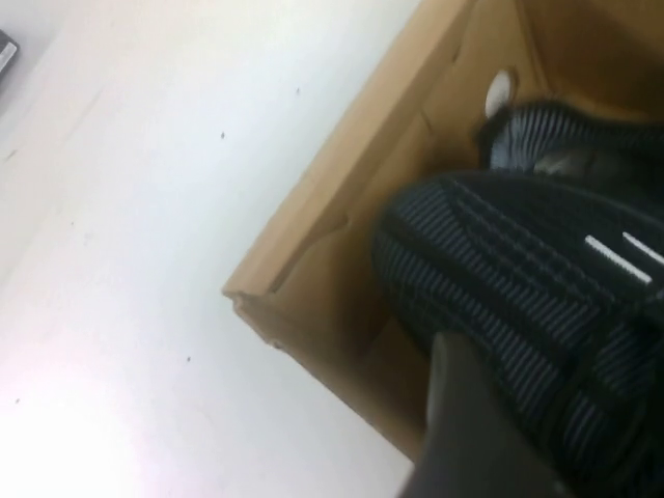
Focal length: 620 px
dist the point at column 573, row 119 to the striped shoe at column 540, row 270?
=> 7.7 centimeters
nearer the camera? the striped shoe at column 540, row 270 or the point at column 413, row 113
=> the striped shoe at column 540, row 270
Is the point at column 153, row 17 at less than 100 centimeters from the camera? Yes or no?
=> yes
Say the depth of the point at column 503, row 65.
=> 33.2 centimeters
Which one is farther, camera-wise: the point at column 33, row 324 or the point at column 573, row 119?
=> the point at column 33, row 324
